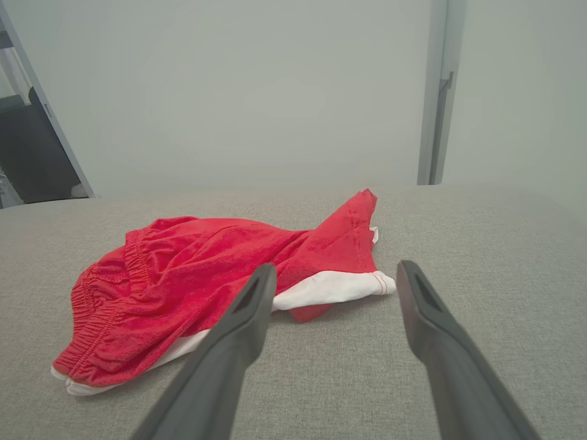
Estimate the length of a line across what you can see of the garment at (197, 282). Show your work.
Real size ~ 27.0 cm
Edge pixels: (73, 325), (369, 224)
Apparent size = sqrt((369 - 73)**2 + (325 - 224)**2) = 313 px
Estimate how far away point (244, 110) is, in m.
0.737
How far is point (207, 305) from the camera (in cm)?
23.5
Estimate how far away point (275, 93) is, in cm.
71.0
